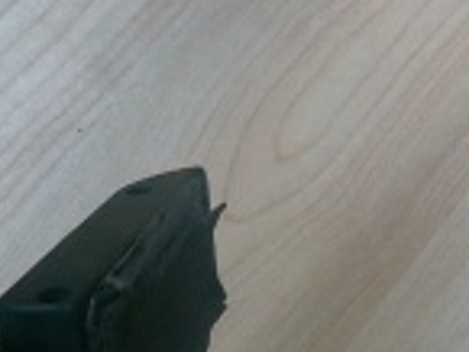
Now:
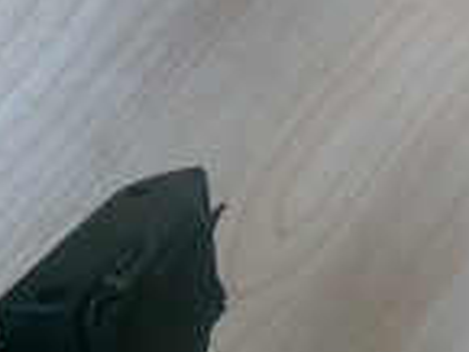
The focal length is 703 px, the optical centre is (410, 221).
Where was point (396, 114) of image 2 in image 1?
[399, 48]
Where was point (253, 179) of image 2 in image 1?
[254, 105]
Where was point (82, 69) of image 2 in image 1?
out of view
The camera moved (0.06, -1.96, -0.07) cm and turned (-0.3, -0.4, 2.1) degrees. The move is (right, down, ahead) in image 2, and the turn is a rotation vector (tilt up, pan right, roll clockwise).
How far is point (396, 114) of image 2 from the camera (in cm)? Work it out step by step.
In image 1: (399, 48)
Lens distortion: small
With the camera's turn undone = (399, 48) rotated by (0.3, 0.4, -2.1) degrees = (397, 45)
Disparity in y = 45 - 114 = -69 px
Pixels from centre = 45 - 221 = -176 px
Depth = (focal length × move down - pixels from centre × move ahead) / disparity = (703 × (-1.96) - (-176) × (-0.07)) / (-69) = (-1377.88 - 12.32) / (-69) = -1390.2 / (-69) = 20.1 cm
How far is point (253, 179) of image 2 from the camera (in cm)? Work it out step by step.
In image 1: (254, 105)
Lens distortion: small
With the camera's turn undone = (254, 105) rotated by (0.3, 0.4, -2.1) degrees = (255, 107)
Disparity in y = 107 - 179 = -72 px
Pixels from centre = 107 - 221 = -114 px
Depth = (focal length × move down - pixels from centre × move ahead) / disparity = (703 × (-1.96) - (-114) × (-0.07)) / (-72) = (-1377.88 - 7.98) / (-72) = -1385.86 / (-72) = 19.2 cm
